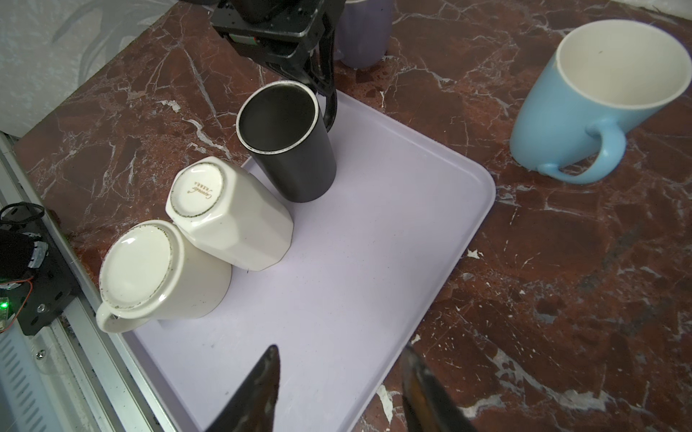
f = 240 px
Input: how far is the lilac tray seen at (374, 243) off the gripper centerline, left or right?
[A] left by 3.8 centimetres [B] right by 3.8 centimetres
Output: B
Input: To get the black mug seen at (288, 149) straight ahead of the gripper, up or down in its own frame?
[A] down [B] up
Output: B
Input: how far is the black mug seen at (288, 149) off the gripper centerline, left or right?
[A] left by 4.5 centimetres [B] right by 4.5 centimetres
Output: A
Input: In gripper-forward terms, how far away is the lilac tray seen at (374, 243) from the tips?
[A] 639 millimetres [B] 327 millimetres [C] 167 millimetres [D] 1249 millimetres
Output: C
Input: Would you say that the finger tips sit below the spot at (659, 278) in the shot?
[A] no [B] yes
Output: B
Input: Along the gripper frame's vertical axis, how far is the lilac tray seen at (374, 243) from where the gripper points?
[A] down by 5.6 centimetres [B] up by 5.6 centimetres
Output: A
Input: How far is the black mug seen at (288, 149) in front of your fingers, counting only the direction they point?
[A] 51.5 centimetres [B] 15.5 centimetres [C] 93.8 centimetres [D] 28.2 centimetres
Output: B
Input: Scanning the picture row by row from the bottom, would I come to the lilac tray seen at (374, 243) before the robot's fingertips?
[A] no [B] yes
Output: A
